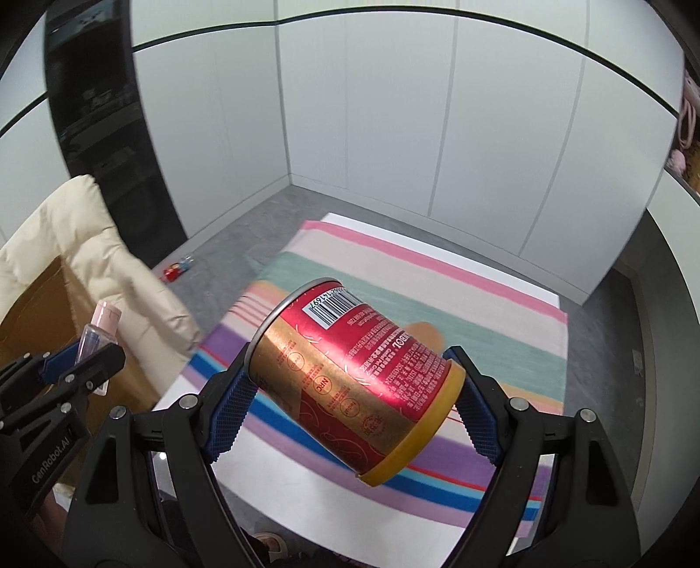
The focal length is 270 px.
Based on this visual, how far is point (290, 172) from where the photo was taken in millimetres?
1573

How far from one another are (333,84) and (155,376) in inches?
50.70

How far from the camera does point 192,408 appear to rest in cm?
6.5

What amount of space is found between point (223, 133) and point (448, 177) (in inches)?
41.64

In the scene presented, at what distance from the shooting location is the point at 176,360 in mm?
400

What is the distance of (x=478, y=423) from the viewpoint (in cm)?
7.3

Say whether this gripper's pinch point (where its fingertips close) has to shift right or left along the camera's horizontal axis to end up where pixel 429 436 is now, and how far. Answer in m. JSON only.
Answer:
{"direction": "right", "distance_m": 0.021}

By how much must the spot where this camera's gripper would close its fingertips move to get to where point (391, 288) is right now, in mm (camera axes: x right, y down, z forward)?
(69, -14, 330)

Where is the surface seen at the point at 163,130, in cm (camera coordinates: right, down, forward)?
(-76.9, -59.3, 78.7)

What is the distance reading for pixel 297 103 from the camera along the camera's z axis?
1202 mm

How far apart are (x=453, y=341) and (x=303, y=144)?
1359 millimetres

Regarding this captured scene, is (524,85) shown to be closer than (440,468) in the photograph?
No

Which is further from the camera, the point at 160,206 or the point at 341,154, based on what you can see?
the point at 341,154

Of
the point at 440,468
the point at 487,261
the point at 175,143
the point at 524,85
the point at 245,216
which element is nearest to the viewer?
the point at 440,468

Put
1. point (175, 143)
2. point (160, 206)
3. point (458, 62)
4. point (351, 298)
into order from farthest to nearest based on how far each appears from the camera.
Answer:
point (160, 206) → point (175, 143) → point (458, 62) → point (351, 298)

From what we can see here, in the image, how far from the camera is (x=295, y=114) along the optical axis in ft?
4.110

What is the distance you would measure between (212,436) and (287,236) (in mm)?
1265

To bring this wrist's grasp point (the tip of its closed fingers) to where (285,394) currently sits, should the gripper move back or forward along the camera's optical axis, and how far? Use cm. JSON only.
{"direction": "back", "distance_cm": 5.0}

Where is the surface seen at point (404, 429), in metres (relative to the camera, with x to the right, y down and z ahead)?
(0.014, 0.042, 0.064)

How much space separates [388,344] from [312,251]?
0.453m

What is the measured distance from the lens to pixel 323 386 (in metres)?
0.074

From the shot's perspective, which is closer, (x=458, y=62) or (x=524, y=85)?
(x=524, y=85)

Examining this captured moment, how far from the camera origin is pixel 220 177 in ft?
3.826

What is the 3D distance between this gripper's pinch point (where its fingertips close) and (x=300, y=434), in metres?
0.242

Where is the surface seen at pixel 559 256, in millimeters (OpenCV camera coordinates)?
(918, -82, 926)

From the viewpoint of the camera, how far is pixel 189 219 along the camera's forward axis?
111.4 centimetres

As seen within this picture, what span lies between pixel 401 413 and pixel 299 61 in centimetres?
147.4
